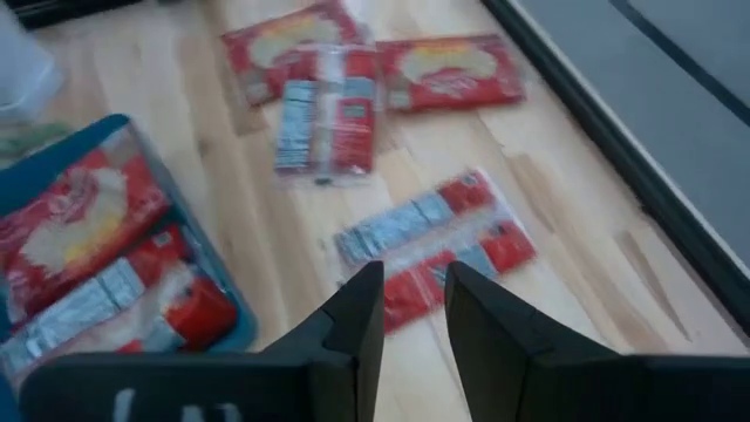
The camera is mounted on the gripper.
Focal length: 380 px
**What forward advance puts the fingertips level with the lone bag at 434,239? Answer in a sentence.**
Depth-wise, along the approach, the lone bag at 434,239 lies in front of the fingers by 22.6 centimeters.

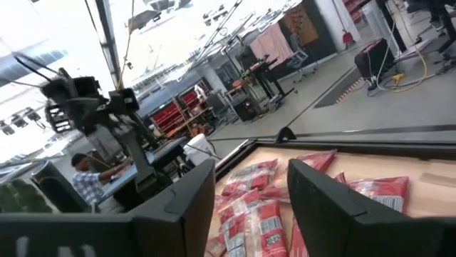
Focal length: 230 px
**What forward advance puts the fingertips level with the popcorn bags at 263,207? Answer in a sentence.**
Depth-wise, along the approach, the popcorn bags at 263,207 lies in front of the fingers by 25.4 centimeters.

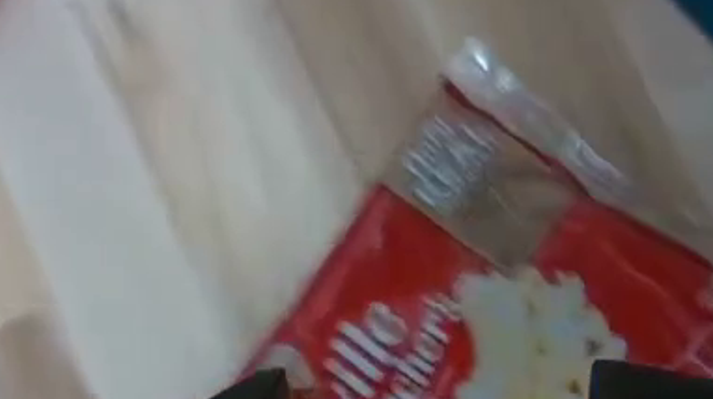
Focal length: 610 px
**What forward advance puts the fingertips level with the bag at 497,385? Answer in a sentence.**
Depth-wise, along the approach, the bag at 497,385 lies in front of the fingers by 1.8 centimeters.

